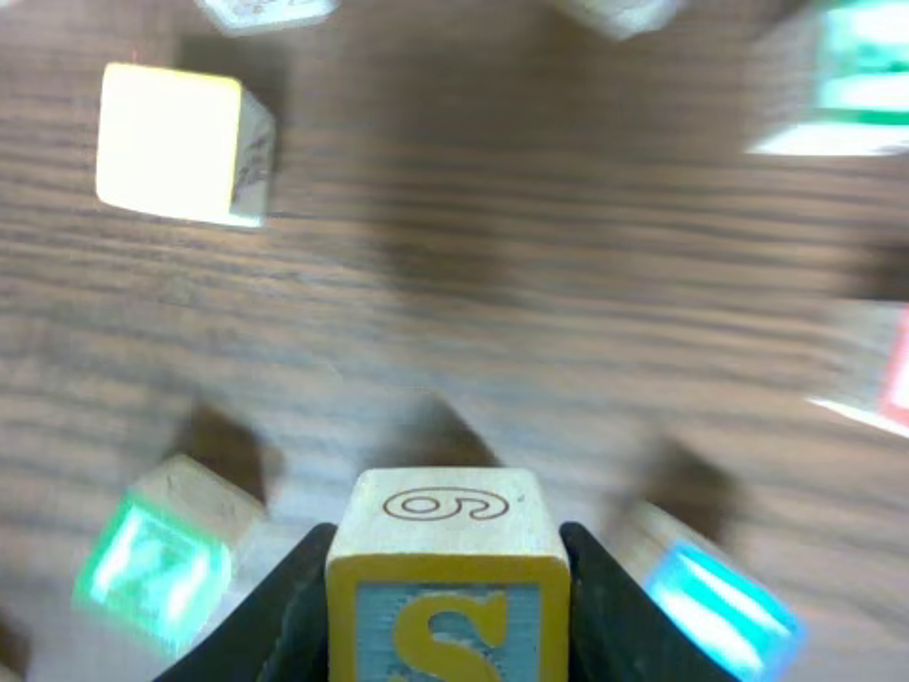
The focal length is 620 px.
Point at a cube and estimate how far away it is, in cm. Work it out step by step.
Position in the image: (447, 578)
Endpoints: (326, 574), (569, 574)
Size in pixels = 569 - 326 = 243 px
True size ≈ 3.0 cm
Depth = focal length × true size / size in pixels = 620 × 3.0 / 243 = 7.7 cm
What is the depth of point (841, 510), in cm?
17.7
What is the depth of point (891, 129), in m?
0.138
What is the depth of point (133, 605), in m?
0.147
